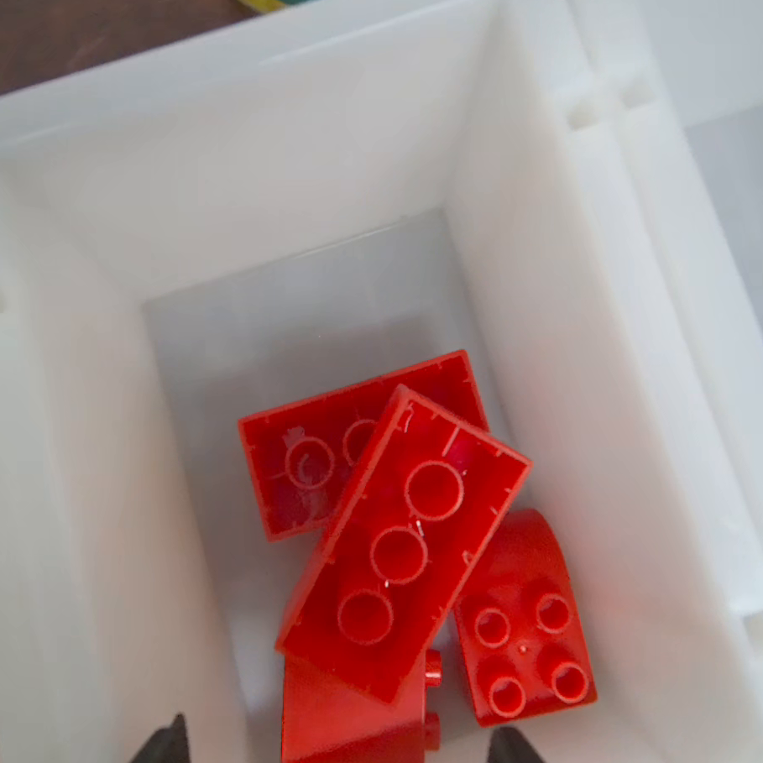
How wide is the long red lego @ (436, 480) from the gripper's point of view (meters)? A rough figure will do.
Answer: The physical width of the long red lego @ (436, 480) comes out to 0.03 meters.
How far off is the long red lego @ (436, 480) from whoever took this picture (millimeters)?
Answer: Seen from the camera, the long red lego @ (436, 480) lies at a depth of 131 millimeters.
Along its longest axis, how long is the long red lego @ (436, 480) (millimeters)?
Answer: Physically, the long red lego @ (436, 480) is about 63 millimeters in length.
